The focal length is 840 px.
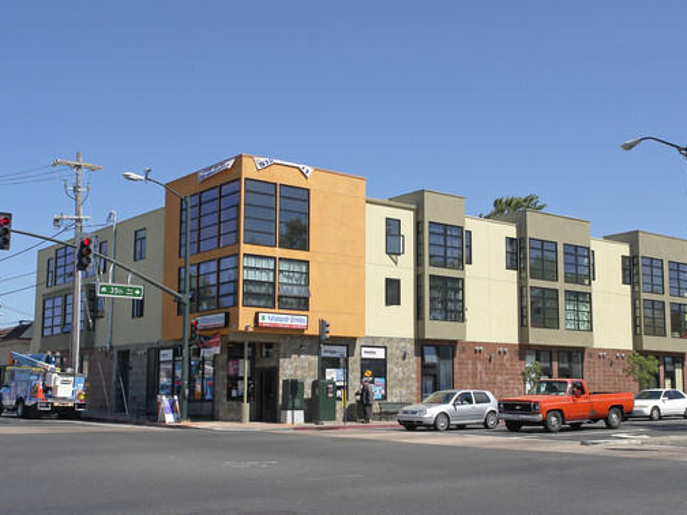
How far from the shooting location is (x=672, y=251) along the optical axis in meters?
51.0

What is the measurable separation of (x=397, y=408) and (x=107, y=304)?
701 inches

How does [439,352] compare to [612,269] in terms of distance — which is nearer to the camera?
[439,352]

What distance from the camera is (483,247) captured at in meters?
42.6

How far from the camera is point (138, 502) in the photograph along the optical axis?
11.0 m

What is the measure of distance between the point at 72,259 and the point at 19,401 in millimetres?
13009

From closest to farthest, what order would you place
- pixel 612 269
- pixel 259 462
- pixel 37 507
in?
pixel 37 507, pixel 259 462, pixel 612 269

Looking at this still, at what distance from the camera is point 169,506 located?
10.7 metres

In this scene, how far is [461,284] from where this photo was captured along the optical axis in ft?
135

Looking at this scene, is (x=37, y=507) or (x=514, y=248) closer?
(x=37, y=507)

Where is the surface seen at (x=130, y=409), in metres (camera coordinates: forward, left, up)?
(42.44, 10.72, -7.65)

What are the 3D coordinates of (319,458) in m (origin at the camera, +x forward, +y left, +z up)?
(17.48, 0.50, -4.20)

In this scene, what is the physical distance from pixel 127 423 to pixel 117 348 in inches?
381

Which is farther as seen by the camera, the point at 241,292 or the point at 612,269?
the point at 612,269

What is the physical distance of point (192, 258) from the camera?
124ft

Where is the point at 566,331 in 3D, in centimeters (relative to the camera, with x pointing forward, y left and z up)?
(4485, -1205, -402)

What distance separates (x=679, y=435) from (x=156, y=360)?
25.4 meters

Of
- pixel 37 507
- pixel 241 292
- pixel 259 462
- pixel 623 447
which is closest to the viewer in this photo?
pixel 37 507

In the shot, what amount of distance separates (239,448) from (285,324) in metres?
14.7

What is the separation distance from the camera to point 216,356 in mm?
36607

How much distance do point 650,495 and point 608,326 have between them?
123ft

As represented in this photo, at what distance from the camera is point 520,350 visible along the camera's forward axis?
144 ft

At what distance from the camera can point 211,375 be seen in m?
37.0
